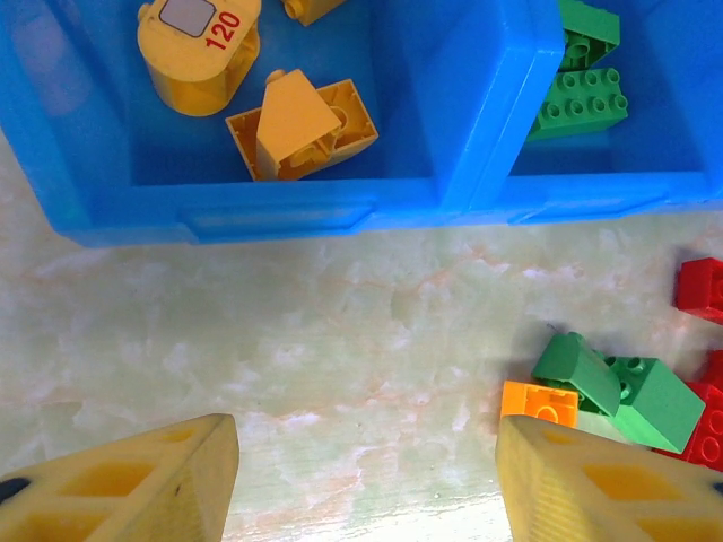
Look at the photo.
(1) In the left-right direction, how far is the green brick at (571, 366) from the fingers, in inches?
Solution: Right: 4.1 in.
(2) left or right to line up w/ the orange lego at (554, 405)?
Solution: Right.
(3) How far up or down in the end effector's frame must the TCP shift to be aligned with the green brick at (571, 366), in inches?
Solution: Down: 3.1 in.
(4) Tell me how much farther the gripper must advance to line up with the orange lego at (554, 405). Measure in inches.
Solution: 3.6 in.
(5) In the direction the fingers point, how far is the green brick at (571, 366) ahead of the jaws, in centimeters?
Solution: 10.5 cm.
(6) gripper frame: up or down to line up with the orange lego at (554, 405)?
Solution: Down.
